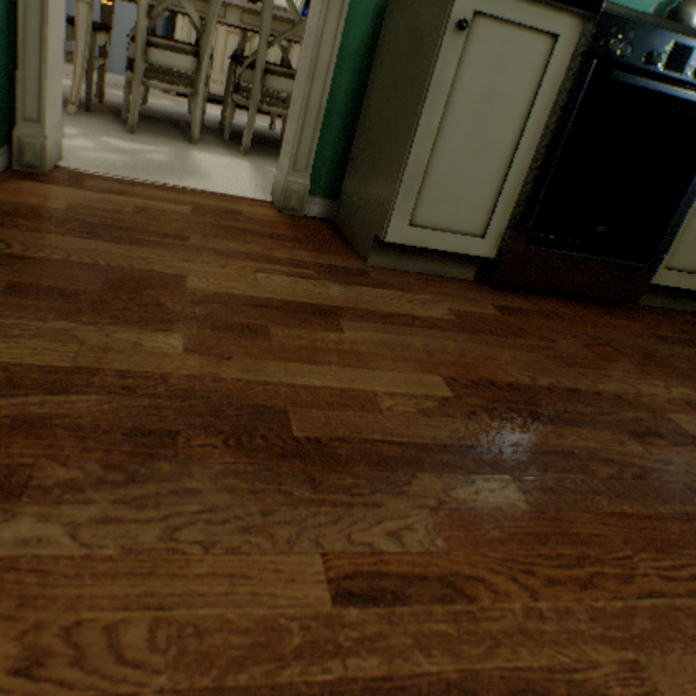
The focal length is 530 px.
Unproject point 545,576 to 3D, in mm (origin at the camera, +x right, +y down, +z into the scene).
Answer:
(268, 308, 800)

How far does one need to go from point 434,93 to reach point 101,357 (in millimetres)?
1111

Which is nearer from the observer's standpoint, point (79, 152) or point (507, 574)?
point (507, 574)

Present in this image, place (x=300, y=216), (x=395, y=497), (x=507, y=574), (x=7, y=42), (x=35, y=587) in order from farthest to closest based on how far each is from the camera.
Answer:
(x=300, y=216) > (x=7, y=42) > (x=395, y=497) > (x=507, y=574) > (x=35, y=587)

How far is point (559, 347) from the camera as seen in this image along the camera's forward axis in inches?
60.7

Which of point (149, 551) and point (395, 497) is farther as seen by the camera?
point (395, 497)

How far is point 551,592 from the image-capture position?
0.78m

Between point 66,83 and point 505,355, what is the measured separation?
13.1ft

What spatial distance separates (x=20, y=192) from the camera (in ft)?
5.03

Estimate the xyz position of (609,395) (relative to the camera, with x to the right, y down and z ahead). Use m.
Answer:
(0.63, 0.10, 1.36)

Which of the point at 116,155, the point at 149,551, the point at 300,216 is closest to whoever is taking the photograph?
the point at 149,551

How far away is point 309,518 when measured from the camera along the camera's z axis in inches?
30.2

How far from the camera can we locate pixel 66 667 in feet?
1.74

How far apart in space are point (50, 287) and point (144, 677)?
846 millimetres

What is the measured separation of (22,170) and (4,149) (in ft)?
0.29

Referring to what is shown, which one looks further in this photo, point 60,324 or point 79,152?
point 79,152

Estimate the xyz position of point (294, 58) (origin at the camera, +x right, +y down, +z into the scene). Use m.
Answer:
(-0.49, -2.66, 4.51)

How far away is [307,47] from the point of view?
1838mm

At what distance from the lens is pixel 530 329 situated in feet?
5.27

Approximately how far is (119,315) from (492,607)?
33.2 inches

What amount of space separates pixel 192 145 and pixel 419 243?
1.73m

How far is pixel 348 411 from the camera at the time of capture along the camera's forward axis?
1.01 metres

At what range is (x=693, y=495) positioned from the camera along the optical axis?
1074 mm
